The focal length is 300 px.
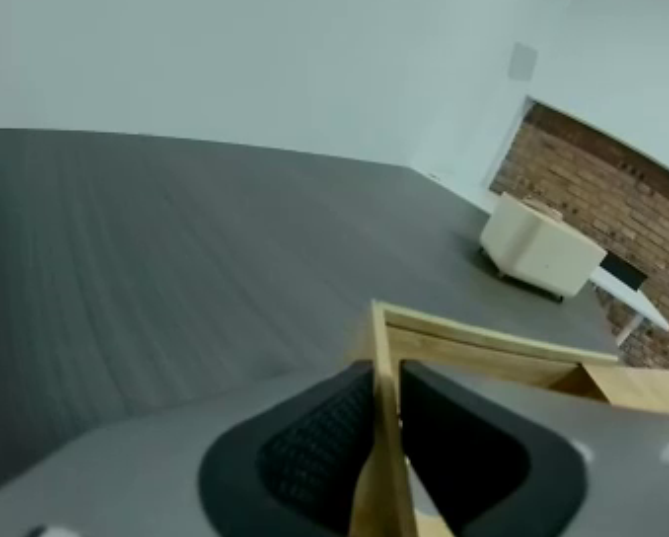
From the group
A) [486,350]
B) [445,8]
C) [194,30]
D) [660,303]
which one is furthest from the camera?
[660,303]

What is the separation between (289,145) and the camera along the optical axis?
0.65 m

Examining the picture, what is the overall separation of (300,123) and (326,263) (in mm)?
454

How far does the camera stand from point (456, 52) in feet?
2.84

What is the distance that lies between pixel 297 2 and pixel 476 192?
1.23 meters

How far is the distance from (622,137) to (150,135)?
206.1 centimetres

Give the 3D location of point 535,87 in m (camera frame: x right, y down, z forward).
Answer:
(1.173, -1.058, 1.309)

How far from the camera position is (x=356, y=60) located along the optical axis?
614 millimetres

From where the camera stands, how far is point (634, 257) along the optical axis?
1280 mm

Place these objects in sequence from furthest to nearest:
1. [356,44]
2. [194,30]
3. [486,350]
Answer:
[356,44] > [194,30] > [486,350]

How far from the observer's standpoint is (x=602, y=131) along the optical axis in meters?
1.16

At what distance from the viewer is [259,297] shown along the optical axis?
24.8 cm

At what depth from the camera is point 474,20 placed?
80.7 centimetres

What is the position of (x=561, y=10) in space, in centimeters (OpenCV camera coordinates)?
(128.4, -148.9, 103.0)

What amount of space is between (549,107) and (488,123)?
0.46 metres

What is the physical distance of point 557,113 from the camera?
4.491ft

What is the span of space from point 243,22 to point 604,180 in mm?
1995

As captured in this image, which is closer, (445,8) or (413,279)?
(413,279)

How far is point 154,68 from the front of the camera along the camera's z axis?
0.37 metres

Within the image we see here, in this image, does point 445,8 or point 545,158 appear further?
point 545,158

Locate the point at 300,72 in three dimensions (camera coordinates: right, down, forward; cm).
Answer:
(-8.2, -40.3, 54.3)

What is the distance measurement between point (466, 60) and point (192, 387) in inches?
52.70

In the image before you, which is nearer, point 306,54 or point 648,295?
point 306,54
